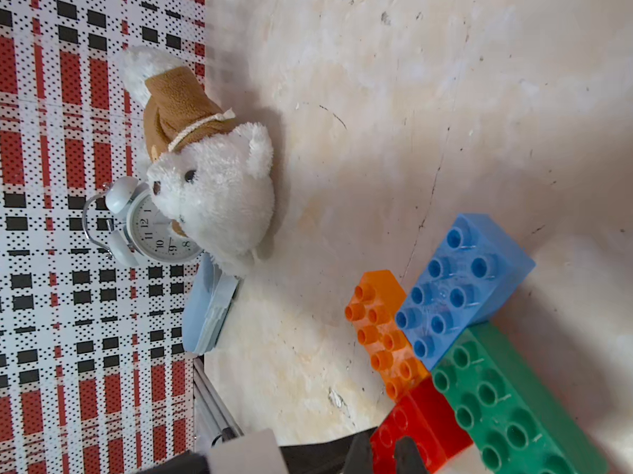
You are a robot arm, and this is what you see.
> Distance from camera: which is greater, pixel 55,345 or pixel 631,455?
My answer is pixel 55,345.
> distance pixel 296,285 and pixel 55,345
Looks like 19.7 in.
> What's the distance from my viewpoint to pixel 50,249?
Its depth is about 24.6 in.
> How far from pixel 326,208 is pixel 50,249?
Straight line: 20.6 in.
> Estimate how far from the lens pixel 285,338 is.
Depth: 14.9 in.
